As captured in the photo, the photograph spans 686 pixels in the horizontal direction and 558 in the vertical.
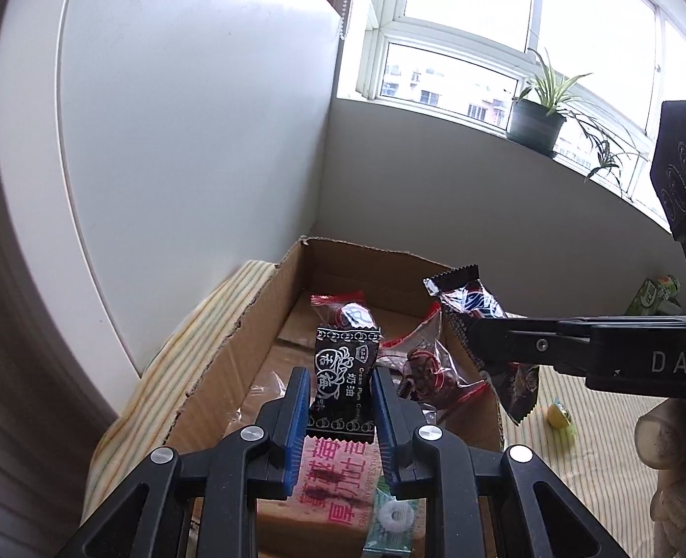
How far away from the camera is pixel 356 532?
0.350ft

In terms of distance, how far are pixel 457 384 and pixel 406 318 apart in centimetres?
12.6

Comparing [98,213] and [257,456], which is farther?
[98,213]

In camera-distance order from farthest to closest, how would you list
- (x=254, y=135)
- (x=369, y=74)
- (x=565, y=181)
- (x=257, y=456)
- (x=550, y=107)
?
(x=369, y=74), (x=565, y=181), (x=550, y=107), (x=254, y=135), (x=257, y=456)

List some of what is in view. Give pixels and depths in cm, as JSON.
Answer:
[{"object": "open cardboard box", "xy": [229, 355], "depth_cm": 17.1}, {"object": "green mint candy", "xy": [393, 517], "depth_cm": 11.0}, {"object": "black plum candy", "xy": [344, 360], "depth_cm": 11.8}, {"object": "bread pack", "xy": [342, 483], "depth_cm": 12.5}]

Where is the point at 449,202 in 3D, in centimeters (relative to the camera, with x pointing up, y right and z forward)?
(18.5, 25.4, 67.8)

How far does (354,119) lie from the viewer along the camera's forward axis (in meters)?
0.613

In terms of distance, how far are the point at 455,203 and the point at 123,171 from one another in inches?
26.84

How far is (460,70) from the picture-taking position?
3.547ft

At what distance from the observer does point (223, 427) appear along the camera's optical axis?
16.9 centimetres

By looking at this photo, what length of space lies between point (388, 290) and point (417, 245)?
1.597 feet

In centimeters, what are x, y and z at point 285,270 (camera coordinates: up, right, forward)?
(0.8, -4.9, 25.1)

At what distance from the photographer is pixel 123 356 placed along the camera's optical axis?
16.0cm

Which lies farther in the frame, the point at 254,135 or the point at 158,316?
the point at 254,135

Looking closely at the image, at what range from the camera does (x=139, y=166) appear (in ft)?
0.493

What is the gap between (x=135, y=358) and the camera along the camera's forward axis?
0.181 meters

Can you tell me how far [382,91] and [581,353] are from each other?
145.8 centimetres

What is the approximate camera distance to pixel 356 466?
0.131 meters
